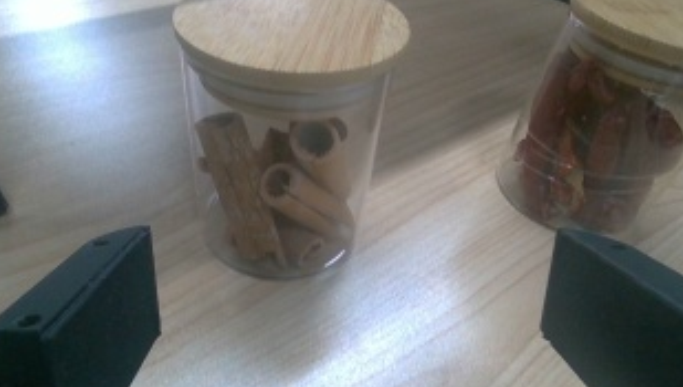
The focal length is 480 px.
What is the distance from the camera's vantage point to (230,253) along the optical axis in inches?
6.73

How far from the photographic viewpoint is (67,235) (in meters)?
0.179

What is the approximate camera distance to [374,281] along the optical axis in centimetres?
18.2

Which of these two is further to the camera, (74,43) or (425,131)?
(74,43)

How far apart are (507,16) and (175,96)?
0.269 m

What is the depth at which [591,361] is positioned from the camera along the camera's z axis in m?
0.084

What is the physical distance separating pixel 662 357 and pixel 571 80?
0.142 metres

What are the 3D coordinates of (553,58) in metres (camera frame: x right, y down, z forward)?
(0.084, -0.053, 0.199)

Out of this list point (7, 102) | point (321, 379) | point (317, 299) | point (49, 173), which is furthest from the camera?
point (7, 102)

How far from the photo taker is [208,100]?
0.131 m

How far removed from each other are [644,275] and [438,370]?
95 millimetres

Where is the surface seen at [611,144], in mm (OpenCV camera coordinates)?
(100, -18, 187)

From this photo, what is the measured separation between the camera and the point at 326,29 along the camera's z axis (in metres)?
0.136

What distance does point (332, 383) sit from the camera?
5.88 inches

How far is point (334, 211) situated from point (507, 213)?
0.097 metres

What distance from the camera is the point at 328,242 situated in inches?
6.75

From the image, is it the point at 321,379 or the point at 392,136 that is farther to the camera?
the point at 392,136

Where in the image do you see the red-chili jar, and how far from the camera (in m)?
[628, 111], 0.177 m

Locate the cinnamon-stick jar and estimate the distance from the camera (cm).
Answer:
(290, 122), 13.0 cm
